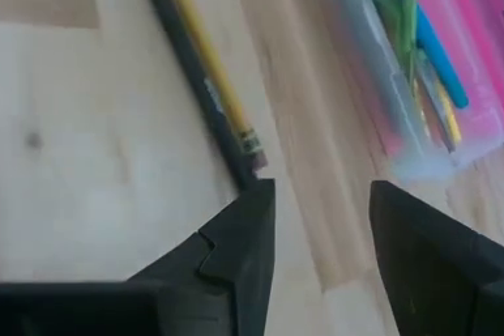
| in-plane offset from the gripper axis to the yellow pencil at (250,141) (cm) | left: 2.9, down: 3.0 |
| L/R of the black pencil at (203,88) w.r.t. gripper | left |
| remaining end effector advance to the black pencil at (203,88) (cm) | 10.7 |
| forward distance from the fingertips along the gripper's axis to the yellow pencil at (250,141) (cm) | 10.7 |
